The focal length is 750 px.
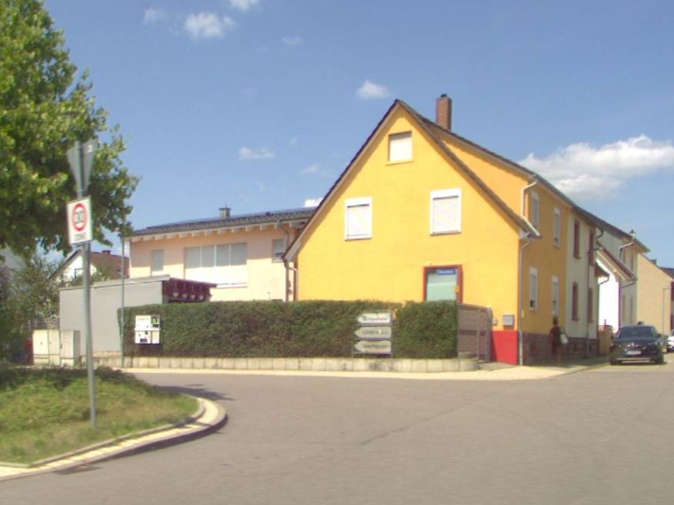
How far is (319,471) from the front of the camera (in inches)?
319

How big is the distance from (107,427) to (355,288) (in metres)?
20.8

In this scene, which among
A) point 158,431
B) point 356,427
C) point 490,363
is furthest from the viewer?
point 490,363

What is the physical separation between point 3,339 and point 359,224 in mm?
18506

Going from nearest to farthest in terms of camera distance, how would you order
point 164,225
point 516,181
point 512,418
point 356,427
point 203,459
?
point 203,459
point 356,427
point 512,418
point 516,181
point 164,225

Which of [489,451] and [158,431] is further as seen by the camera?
[158,431]

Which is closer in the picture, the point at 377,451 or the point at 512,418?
the point at 377,451

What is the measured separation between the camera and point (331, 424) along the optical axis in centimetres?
1215

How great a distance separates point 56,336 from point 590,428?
2365 centimetres

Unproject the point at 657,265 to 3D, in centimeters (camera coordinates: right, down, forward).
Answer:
(3035, 151, 7901)

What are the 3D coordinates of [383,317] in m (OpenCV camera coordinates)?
(1.47, 2.06, 24.97)

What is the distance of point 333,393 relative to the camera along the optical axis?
17.6 m

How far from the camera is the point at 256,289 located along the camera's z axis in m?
36.0

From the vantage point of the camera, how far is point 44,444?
30.5 feet

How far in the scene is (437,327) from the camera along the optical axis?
78.7 ft

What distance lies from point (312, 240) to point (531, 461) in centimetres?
2333

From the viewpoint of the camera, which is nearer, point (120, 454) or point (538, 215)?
point (120, 454)

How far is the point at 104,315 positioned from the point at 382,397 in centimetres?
1839

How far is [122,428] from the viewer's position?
10.2 metres

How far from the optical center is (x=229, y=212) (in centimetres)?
4294

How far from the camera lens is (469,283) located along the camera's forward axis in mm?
28547

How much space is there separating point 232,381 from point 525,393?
7751 millimetres

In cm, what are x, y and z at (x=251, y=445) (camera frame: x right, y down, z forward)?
(-116, 254, 1012)
